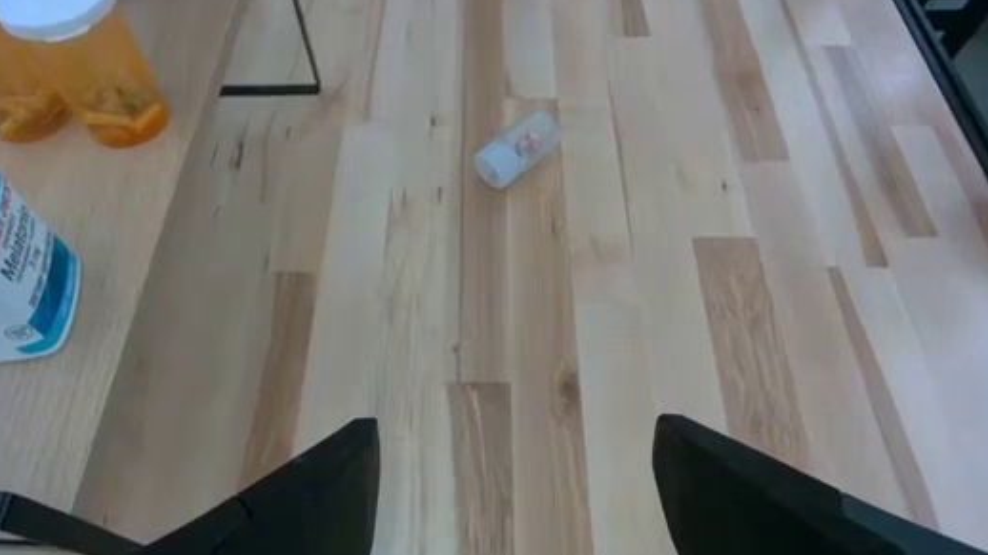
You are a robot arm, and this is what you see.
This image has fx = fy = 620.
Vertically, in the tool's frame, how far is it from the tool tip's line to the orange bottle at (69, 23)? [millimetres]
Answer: up: 90
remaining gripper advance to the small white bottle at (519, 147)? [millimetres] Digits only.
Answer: 392
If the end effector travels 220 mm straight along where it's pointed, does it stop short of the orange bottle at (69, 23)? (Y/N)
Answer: N
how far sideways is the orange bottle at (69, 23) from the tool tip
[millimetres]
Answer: left: 163
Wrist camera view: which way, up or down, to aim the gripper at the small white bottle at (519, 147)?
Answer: up
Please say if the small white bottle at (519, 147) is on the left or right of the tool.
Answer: right
